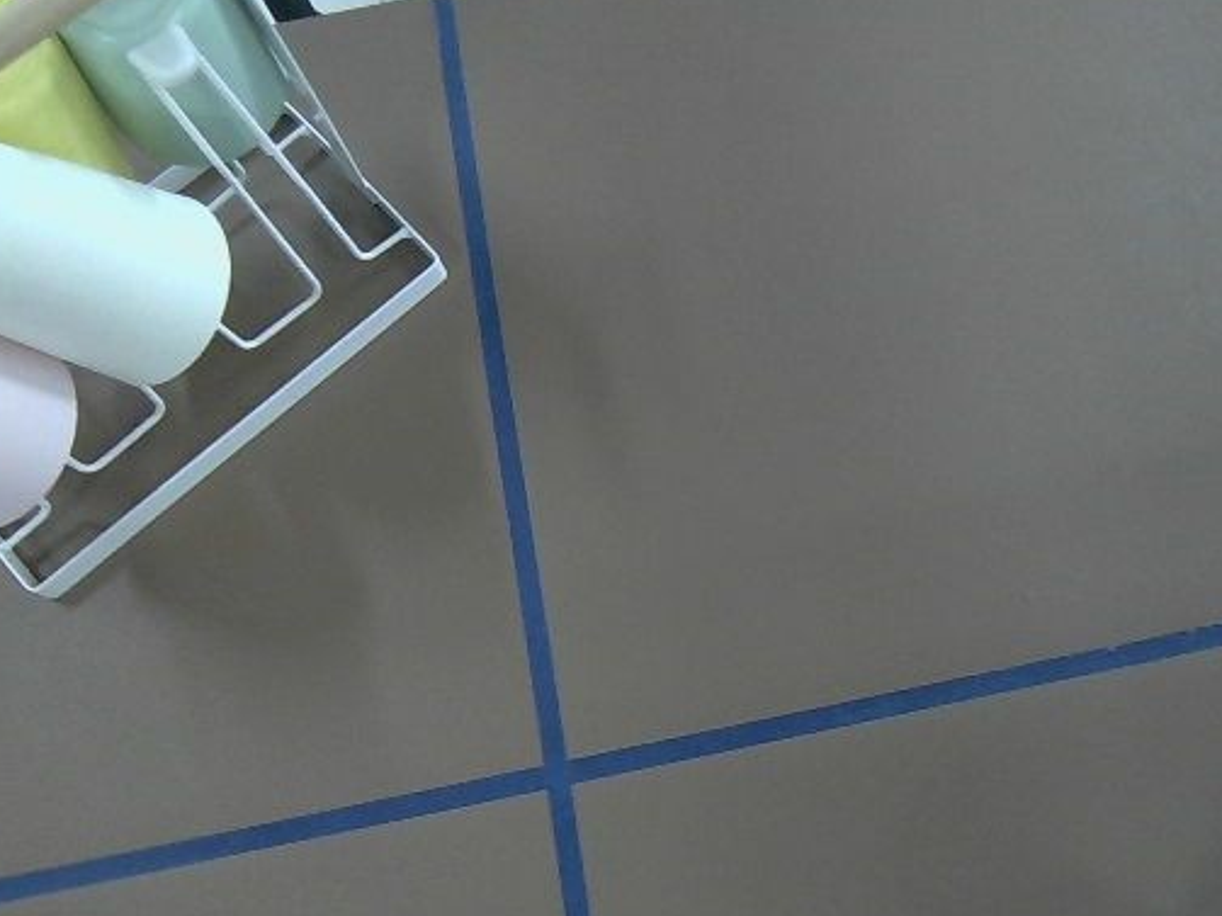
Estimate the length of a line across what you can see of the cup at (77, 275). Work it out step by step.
Actual size ≈ 6.6 cm
Opposite edges: (54, 355), (107, 175)
Size in the image = √((107 − 54)² + (355 − 175)²) = 188 px
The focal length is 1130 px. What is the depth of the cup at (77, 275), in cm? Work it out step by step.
Depth = focal length × actual size / size in the image = 1130 × 6.6 / 188 = 39.7 cm
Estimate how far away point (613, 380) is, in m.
0.51
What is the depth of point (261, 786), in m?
0.47
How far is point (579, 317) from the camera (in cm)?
51.8
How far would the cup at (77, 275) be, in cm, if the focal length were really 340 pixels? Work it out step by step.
Depth = focal length × actual size / size in the image = 340 × 6.6 / 188 = 11.9 cm
